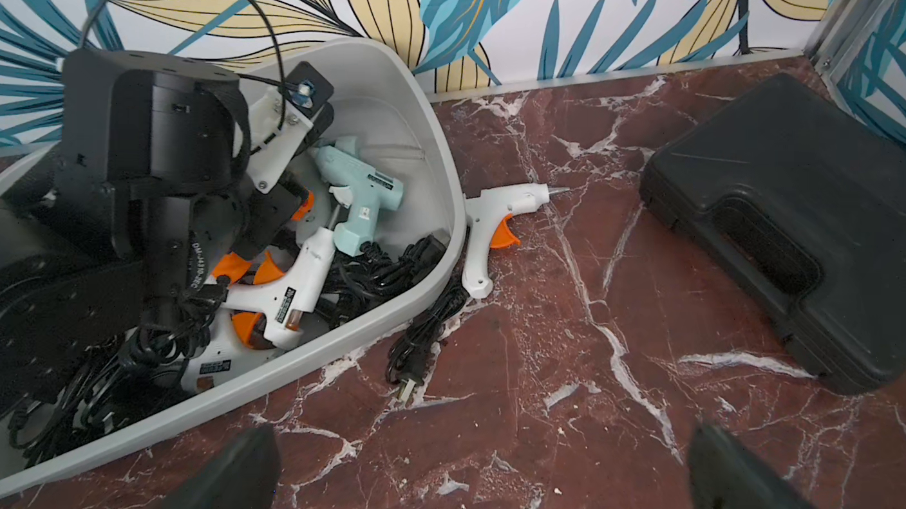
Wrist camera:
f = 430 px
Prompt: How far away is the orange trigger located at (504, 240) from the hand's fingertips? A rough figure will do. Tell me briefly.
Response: About 14 inches.

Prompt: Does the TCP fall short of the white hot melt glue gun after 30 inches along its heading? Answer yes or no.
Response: no

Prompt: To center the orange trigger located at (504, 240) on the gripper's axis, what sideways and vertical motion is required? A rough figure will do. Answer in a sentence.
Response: The gripper should go 1 inch right and 6 inches down.

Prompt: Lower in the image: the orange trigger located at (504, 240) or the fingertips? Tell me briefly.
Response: In the image, the fingertips appear lower than the orange trigger located at (504, 240).

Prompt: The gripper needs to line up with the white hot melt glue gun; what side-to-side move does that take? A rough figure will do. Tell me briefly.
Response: 1 inch right, more or less.

